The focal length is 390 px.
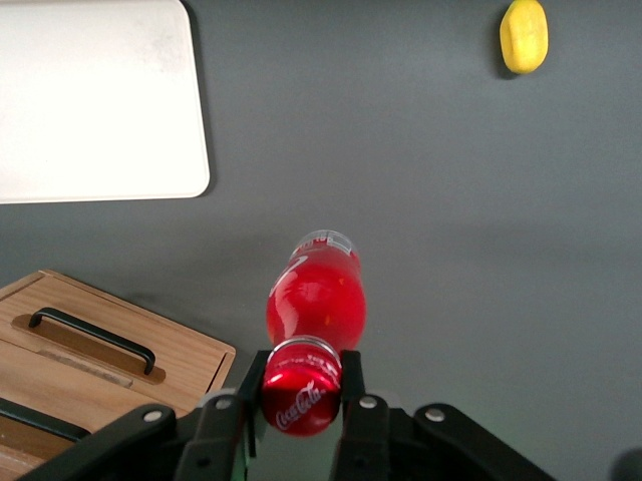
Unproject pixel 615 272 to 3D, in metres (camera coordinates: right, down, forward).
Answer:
(0.454, 0.049, 0.600)

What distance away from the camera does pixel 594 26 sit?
494 mm

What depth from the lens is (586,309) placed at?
62.1cm

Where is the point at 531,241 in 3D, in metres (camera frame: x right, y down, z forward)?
(0.313, 0.000, 0.586)

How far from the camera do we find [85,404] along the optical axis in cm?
44.3

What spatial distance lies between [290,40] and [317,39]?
0.117ft

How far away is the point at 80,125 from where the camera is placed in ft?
1.781

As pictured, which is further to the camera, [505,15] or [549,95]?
[549,95]

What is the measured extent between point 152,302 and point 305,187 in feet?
1.039

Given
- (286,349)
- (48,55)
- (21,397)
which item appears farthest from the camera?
(48,55)

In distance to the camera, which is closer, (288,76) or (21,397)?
(21,397)

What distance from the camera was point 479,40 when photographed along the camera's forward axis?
1.641ft

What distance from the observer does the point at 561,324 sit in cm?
63.1

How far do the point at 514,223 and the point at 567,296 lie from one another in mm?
159

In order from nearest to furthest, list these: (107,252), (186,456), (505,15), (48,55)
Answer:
(186,456), (505,15), (48,55), (107,252)

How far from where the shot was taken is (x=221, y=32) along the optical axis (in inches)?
19.78

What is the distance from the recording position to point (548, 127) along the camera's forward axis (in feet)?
1.749

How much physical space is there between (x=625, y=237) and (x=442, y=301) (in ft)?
0.948

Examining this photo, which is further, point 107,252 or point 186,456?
point 107,252

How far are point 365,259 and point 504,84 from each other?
1.015 feet

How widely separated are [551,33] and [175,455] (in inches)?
24.19

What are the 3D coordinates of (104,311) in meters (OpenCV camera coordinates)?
(-0.337, 0.107, 0.586)

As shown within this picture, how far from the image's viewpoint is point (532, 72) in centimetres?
51.2
